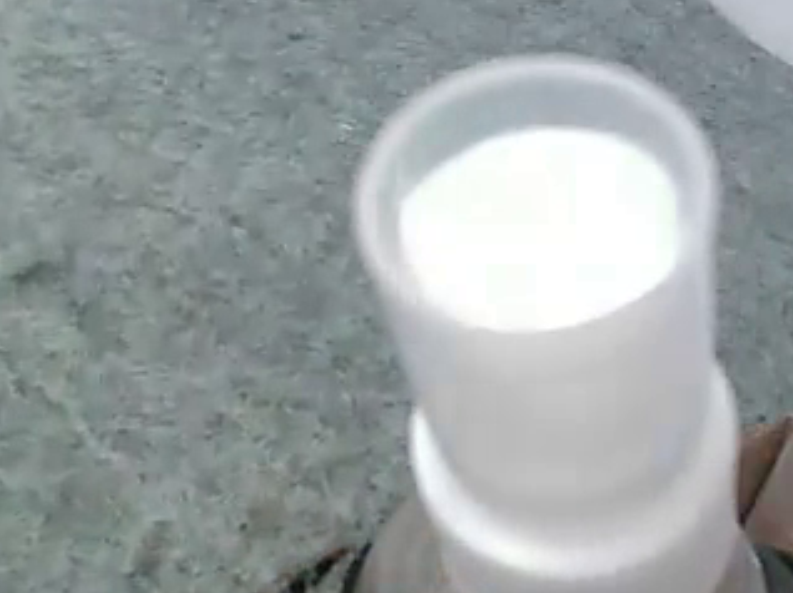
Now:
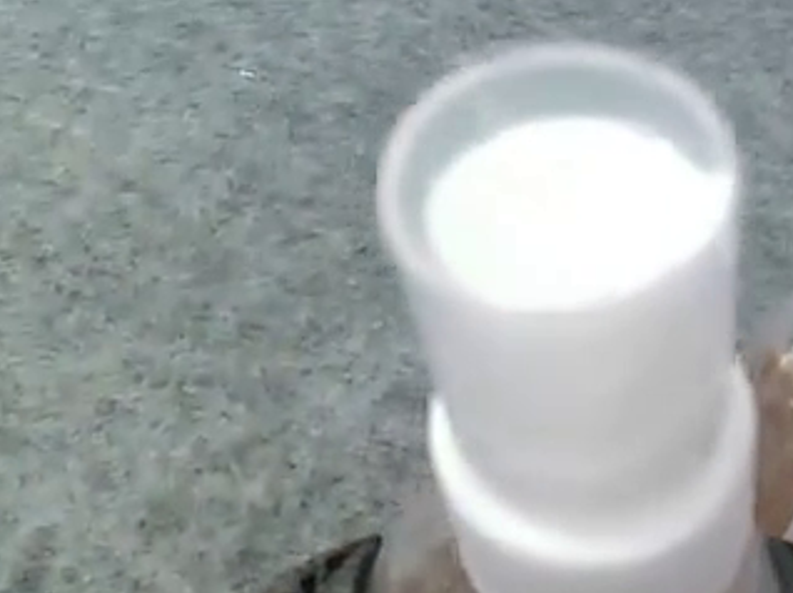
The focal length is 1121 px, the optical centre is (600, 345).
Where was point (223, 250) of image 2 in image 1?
[320, 287]
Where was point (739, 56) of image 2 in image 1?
[783, 147]
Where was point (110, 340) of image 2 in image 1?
[220, 359]
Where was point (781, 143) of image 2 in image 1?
out of view
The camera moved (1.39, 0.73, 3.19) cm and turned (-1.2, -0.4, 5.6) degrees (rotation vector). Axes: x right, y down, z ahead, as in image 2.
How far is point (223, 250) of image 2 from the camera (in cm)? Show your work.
Same point in image 1: (320, 287)
Lens distortion: small
Without the rotation = (320, 287) rotated by (1.2, 0.4, -5.6) degrees = (323, 291)
Shift in x = 323 - 223 = 100 px
Pixels from centre = 323 - 600 = -277 px
Depth = (focal length × move right - pixels from centre × move ahead) / shift = (1121 × 1.39 - (-277) × 3.19) / 100 = (1558.19 - (-883.63)) / 100 = 2441.82 / 100 = 24.4 cm
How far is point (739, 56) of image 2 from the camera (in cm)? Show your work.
Same point in image 1: (783, 147)
Lens distortion: small
Without the rotation = (783, 147) rotated by (1.2, 0.4, -5.6) degrees = (770, 105)
Shift in y = 105 - 56 = 49 px
Pixels from centre = 105 - 345 = -240 px
Depth = (focal length × move down - pixels from centre × move ahead) / shift = (1121 × 0.73 - (-240) × 3.19) / 49 = (818.33 - (-765.6)) / 49 = 1583.93 / 49 = 32.3 cm
